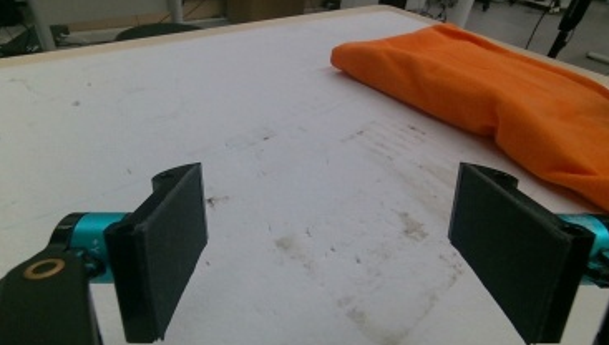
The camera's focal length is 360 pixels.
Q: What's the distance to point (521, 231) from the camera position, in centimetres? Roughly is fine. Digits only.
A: 8
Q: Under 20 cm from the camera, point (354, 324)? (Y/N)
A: Y.
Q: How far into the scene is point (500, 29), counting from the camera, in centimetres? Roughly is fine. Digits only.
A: 290
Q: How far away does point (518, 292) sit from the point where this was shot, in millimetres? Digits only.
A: 80
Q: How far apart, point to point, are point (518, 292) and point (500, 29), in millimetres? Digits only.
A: 3400
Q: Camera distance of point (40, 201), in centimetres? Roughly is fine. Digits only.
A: 19
